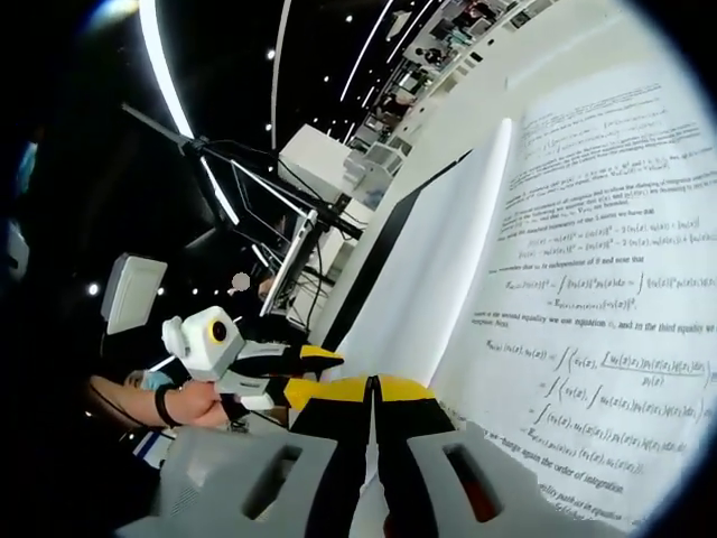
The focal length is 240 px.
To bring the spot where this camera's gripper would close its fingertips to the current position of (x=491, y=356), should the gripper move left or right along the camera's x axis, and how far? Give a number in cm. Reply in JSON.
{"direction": "right", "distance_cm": 4.4}

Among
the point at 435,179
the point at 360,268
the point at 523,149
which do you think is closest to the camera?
the point at 523,149

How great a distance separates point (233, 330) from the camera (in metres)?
0.236

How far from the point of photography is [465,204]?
169mm

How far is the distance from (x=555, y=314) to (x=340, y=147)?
16.091 feet

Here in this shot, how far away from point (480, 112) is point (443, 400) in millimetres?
374

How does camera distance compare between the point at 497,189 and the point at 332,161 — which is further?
the point at 332,161

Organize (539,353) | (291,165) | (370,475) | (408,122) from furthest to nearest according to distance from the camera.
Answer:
(291,165) → (408,122) → (370,475) → (539,353)

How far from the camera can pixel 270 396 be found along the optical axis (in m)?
0.188

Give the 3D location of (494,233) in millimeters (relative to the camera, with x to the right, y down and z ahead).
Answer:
(70, -22, 116)

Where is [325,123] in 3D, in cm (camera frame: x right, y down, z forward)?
(-99.0, -345.3, 460.1)

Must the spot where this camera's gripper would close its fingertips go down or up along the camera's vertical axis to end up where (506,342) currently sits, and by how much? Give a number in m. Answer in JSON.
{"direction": "up", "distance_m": 0.036}

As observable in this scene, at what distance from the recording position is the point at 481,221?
0.135 m

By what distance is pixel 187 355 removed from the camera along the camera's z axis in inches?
7.31

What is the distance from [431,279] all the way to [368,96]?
19.667 feet

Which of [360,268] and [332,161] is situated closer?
[360,268]

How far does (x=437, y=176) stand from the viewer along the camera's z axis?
0.290 meters

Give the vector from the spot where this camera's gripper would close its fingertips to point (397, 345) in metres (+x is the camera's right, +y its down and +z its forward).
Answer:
(0.016, -0.012, 0.033)

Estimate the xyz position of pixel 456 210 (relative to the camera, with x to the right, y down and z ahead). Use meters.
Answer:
(0.073, -0.053, 0.181)

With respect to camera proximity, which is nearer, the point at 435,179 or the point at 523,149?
the point at 523,149

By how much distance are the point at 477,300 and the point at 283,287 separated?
0.500 metres

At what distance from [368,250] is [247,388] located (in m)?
0.314

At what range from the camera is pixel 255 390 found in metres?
0.190

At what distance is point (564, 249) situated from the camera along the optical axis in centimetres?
6.8

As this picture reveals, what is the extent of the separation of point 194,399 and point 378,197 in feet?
13.629

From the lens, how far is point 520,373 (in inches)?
2.51

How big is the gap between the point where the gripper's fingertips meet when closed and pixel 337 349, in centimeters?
15.8
